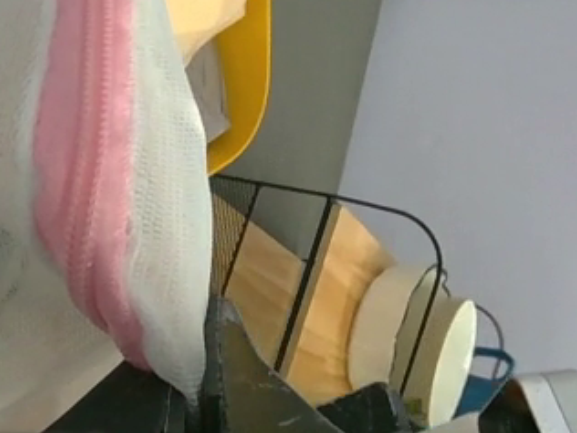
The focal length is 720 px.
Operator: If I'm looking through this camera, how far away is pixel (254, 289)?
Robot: ~763 millimetres.
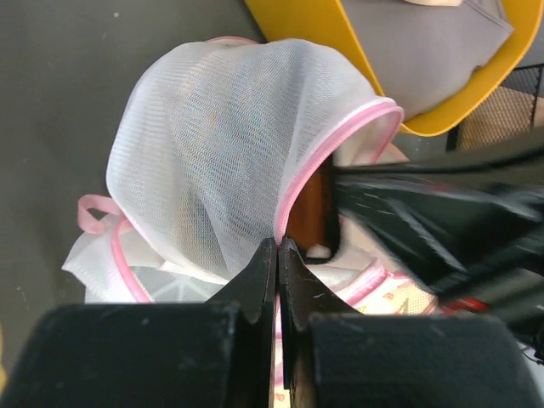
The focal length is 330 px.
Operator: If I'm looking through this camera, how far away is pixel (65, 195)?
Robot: ~243 millimetres.
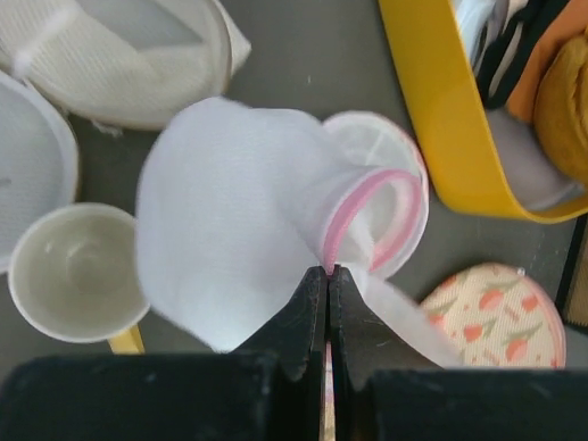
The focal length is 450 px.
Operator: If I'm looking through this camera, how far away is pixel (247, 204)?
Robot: ~165 millimetres.
